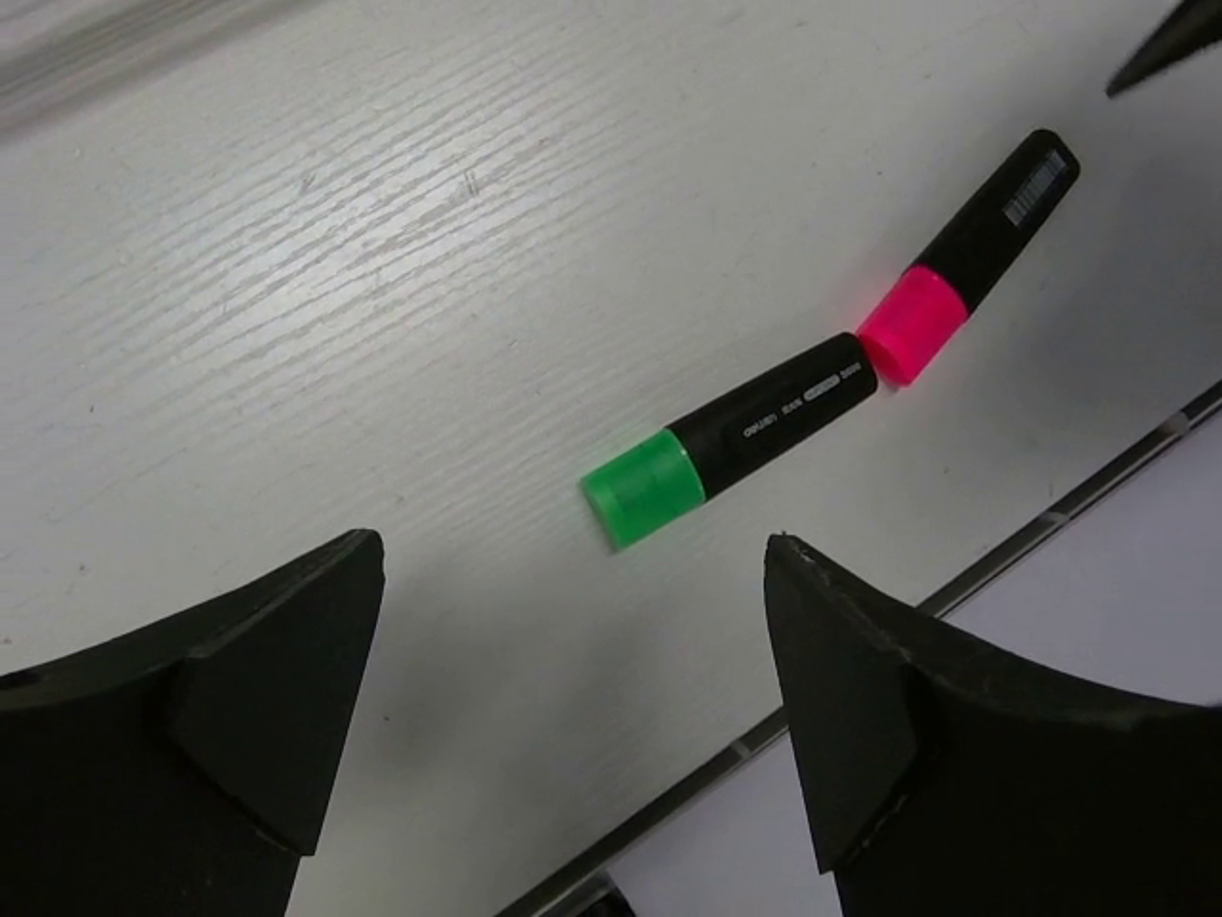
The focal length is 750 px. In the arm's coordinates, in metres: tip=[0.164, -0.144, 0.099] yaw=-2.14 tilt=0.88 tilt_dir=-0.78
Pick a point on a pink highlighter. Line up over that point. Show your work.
Pink highlighter: pixel (957, 272)
Spot straight below the gripper: (511, 511)
Gap right in the picture: about 0.148 m
Gap up in the picture: about 0.079 m
Picture right, in the arm's axes = (cos(yaw), sin(yaw)) = (cos(-2.14), sin(-2.14)) = (-0.539, -0.842)
Picture up, in the arm's axes = (-sin(yaw), cos(yaw)) = (0.842, -0.539)
Move = gap right * picture right + gap up * picture up = 0.148 * (-0.539, -0.842) + 0.079 * (0.842, -0.539) = (-0.013, -0.167) m
New position = tip + move = (0.164, -0.144) + (-0.013, -0.167) = (0.151, -0.311) m
Length of the move = sqrt((-0.013)^2 + (-0.167)^2) = 0.168 m
Lined up already (within 0.02 m)? 0.168 >= 0.02, so no
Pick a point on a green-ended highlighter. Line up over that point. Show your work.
Green-ended highlighter: pixel (736, 434)
Spot straight below the gripper: (511, 511)
Gap right in the picture: about 0.069 m
Gap up in the picture: about 0.024 m
Picture right, in the arm's axes = (cos(yaw), sin(yaw)) = (cos(-2.14), sin(-2.14)) = (-0.539, -0.842)
Picture up, in the arm's axes = (-sin(yaw), cos(yaw)) = (0.842, -0.539)
Move = gap right * picture right + gap up * picture up = 0.069 * (-0.539, -0.842) + 0.024 * (0.842, -0.539) = (-0.017, -0.071) m
New position = tip + move = (0.164, -0.144) + (-0.017, -0.071) = (0.147, -0.215) m
Length of the move = sqrt((-0.017)^2 + (-0.071)^2) = 0.073 m
Lined up already (within 0.02 m)? 0.073 >= 0.02, so no
